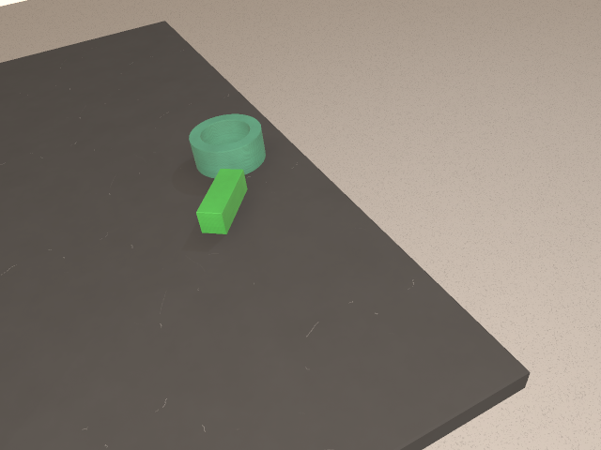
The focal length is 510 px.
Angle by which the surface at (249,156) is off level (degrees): 90°
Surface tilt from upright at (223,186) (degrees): 90°
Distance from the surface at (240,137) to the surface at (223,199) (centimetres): 18.8 centimeters
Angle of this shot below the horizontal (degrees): 40°
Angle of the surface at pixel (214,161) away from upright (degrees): 0°
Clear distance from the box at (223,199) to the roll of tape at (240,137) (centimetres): 2.5 centimeters
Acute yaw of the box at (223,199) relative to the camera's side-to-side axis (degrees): 78°
